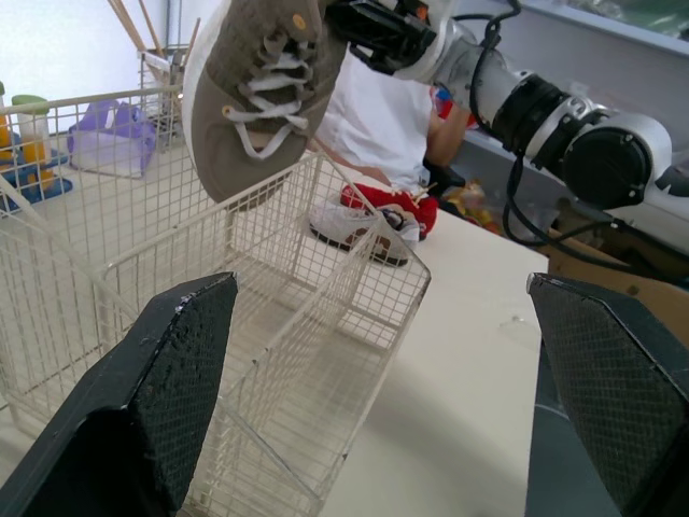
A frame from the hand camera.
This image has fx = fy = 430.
> From the viewpoint of this shot, is the point at x=181, y=347 under 4 cm away?
Nope
> What's the depth of the point at x=661, y=385 in this frame?
6.0 cm
> So how far is the point at x=598, y=425 from the point at x=138, y=400?
7.6 cm
